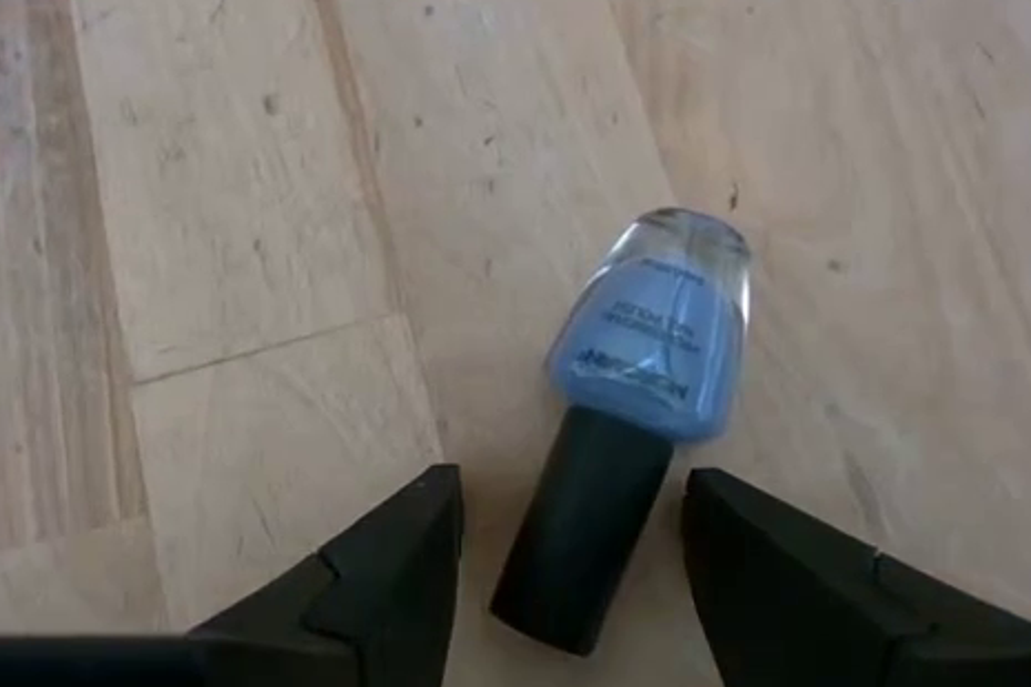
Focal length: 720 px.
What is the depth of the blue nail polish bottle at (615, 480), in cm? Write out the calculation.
True size: about 6.1 cm
Edge pixels: (574, 653), (680, 211)
Size in pixels = sqrt((680 - 574)^2 + (653 - 211)^2) = 455 px
Depth = focal length * true size / size in pixels = 720 * 6.1 / 455 = 9.7 cm
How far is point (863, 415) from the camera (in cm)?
9.9
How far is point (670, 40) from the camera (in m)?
0.108
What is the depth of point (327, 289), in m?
0.104
